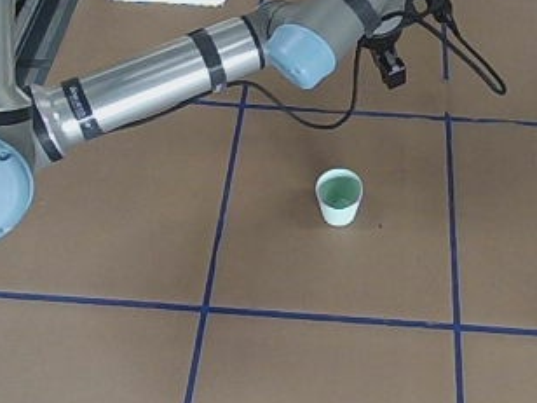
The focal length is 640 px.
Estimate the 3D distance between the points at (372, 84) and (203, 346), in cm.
58.4
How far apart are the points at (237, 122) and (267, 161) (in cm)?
10.5
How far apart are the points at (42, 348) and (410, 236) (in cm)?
60.7
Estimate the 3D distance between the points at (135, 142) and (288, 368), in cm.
50.8
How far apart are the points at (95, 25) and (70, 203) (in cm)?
42.7
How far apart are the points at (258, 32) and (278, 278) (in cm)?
43.6
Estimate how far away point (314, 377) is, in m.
0.962
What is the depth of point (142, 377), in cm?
96.2
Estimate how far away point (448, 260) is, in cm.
106.9
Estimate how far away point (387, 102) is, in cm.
125.7
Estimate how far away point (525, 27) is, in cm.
137.9
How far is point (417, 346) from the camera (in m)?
0.988
